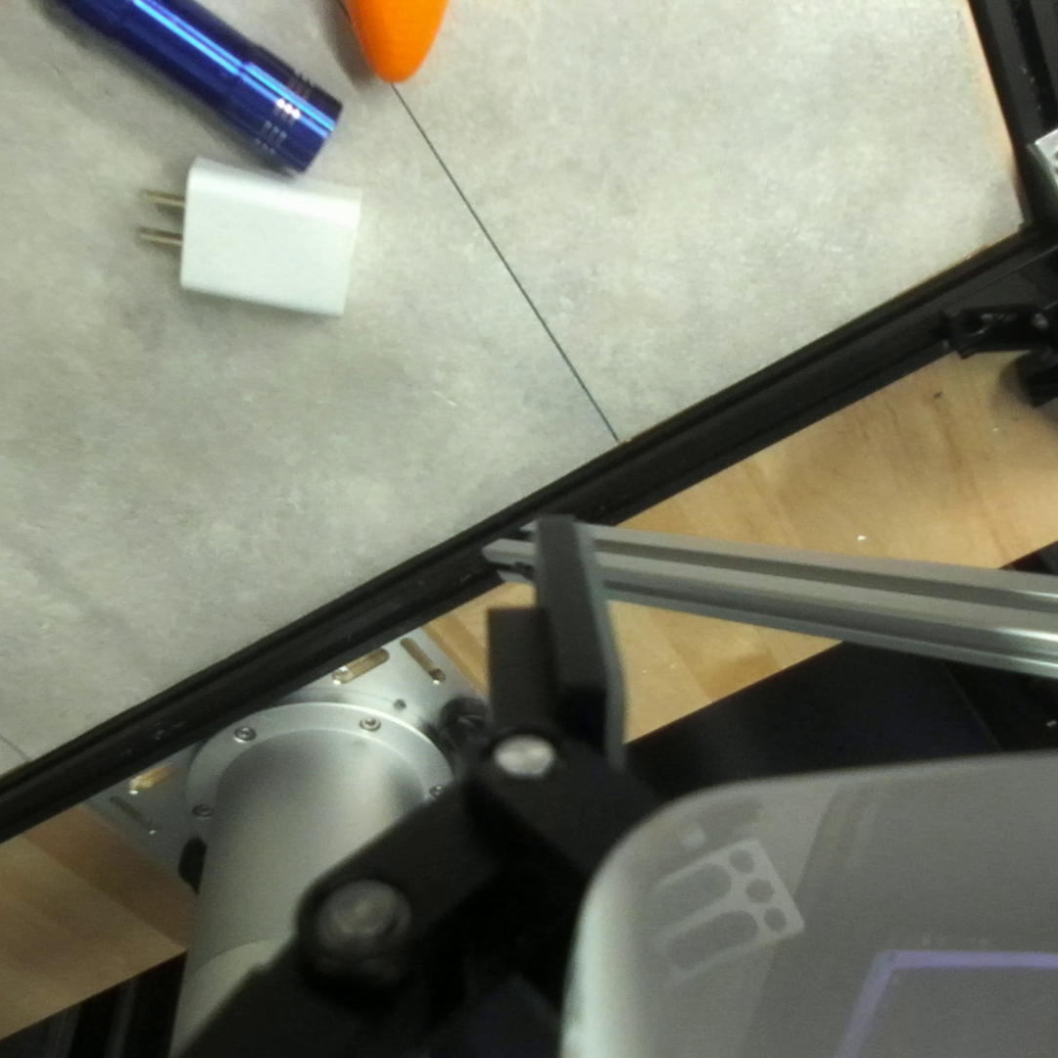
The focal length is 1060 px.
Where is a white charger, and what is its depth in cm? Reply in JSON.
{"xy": [269, 225], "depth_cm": 32.2}
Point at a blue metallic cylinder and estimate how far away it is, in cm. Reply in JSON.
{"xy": [283, 112], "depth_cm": 30.9}
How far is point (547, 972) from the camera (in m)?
0.110
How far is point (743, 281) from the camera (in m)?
0.371
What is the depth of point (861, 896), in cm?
7.3
